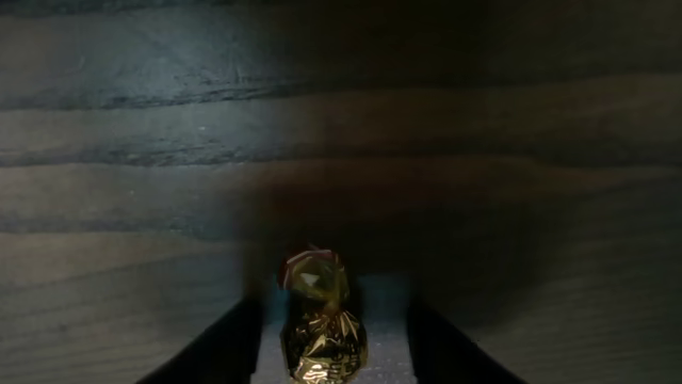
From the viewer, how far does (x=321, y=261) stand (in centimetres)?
8.5

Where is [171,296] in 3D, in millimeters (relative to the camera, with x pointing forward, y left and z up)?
(94, 45, -27)

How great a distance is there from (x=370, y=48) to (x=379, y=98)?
0.033ft

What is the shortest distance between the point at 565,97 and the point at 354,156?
47 millimetres

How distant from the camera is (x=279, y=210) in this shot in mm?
84

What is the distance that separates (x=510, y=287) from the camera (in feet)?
0.31

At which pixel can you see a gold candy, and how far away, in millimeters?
(318, 314), 86 millimeters

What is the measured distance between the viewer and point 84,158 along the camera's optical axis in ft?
0.26

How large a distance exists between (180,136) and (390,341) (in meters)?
0.08

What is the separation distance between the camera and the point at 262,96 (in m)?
0.07

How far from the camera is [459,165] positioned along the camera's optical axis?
81 millimetres

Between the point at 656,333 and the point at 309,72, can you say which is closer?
the point at 309,72

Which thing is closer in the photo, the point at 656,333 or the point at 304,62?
the point at 304,62

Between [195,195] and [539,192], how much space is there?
0.08 metres

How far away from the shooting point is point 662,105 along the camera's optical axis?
7.6 centimetres

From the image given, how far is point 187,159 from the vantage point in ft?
0.26

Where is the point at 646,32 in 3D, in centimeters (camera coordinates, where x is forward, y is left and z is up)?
(7.0, -6.2, 3.3)
